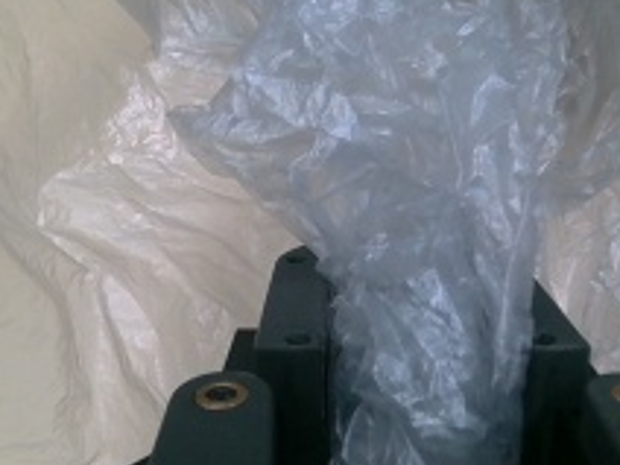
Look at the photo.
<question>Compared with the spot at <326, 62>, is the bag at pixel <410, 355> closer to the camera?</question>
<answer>yes</answer>
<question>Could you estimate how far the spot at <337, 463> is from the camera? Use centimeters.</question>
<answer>8.4 centimeters</answer>
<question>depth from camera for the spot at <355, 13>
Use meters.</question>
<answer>0.119 meters</answer>
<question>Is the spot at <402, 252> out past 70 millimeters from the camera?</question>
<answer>yes</answer>
